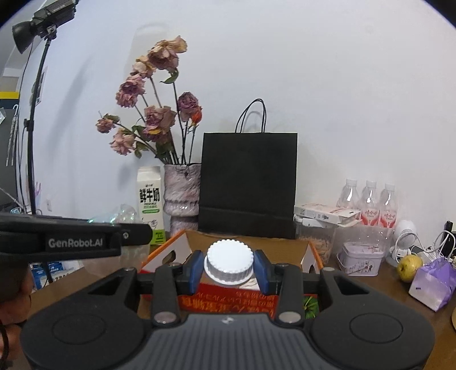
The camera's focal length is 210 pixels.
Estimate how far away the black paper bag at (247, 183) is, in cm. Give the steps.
True size ≈ 26.4 cm
Opposite edges: (247, 235), (248, 132)
Apparent size = √((248 - 247)² + (235 - 132)²) = 103 px
Depth = focal length × true size / apparent size = 210 × 26.4 / 103 = 53.8 cm
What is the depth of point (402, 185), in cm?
46.9
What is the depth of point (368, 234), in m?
0.492
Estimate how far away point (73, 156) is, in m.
0.945
